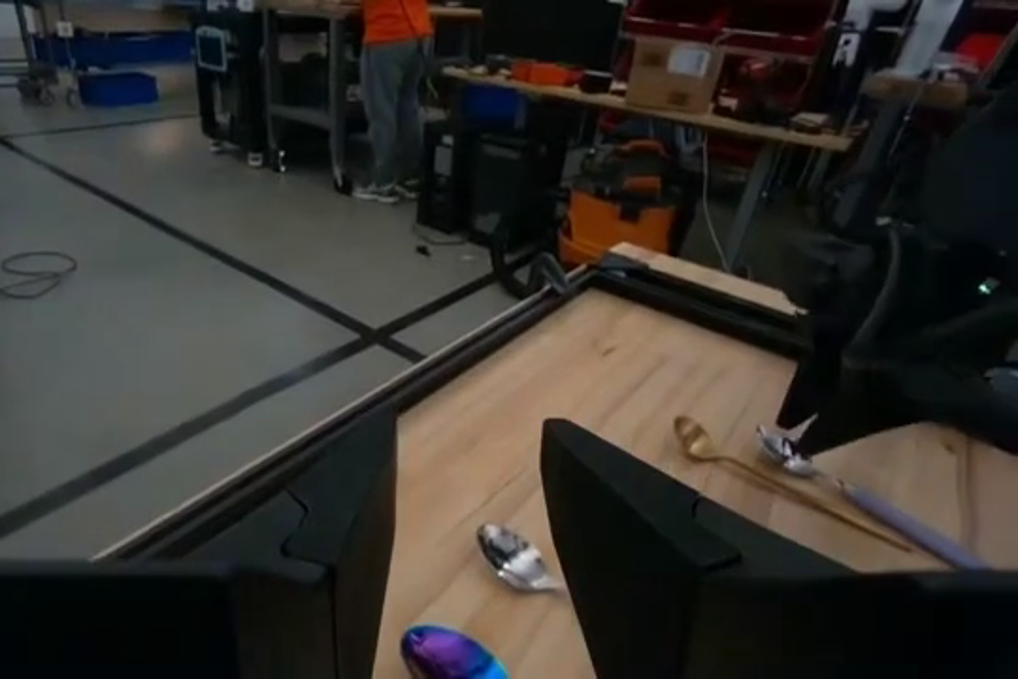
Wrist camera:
Is the silver spoon at (515, 557)'s width bigger than 10 mm?
a: Yes b: No
a
How long would the silver spoon at (515, 557) be if I held it up to a ruler?
a: 48 mm b: 23 mm c: 101 mm
a
Who's closer to the camera, the lilac handle at (924, 536) or the orange shirt at (393, 29)?
a: the orange shirt b: the lilac handle
b
